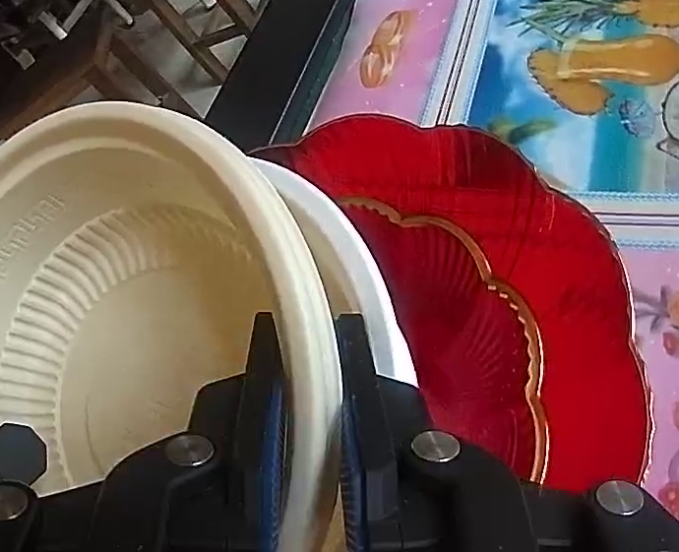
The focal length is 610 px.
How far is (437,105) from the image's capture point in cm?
25.8

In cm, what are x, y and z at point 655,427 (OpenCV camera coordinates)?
(9.4, 4.8, 16.0)

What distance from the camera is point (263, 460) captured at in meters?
0.083

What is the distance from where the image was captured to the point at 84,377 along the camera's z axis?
17.5cm

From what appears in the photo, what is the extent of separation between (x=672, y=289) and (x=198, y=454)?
0.158m

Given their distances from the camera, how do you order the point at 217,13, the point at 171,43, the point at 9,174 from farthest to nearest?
the point at 171,43, the point at 217,13, the point at 9,174

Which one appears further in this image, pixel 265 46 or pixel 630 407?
pixel 265 46

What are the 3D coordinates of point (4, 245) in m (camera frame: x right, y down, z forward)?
(-0.099, -0.006, 0.161)

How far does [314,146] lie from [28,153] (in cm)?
10.6

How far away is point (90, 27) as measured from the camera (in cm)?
135.7

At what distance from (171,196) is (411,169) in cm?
8.3

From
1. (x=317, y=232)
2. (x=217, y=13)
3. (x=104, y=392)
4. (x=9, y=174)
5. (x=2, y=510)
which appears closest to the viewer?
(x=2, y=510)

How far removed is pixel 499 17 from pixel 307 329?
0.737ft

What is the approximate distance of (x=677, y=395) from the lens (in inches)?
6.34

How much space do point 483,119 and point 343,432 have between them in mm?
184

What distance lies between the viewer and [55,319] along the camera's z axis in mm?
174

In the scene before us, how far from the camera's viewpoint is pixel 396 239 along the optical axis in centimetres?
20.4

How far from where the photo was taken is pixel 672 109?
0.200m

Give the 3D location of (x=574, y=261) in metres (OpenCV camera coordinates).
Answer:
(0.062, -0.002, 0.153)

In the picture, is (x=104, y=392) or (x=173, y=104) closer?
(x=104, y=392)

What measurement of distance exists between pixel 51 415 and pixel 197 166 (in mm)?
102

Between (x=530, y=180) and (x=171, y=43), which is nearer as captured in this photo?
(x=530, y=180)

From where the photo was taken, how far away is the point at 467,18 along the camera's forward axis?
0.897 ft
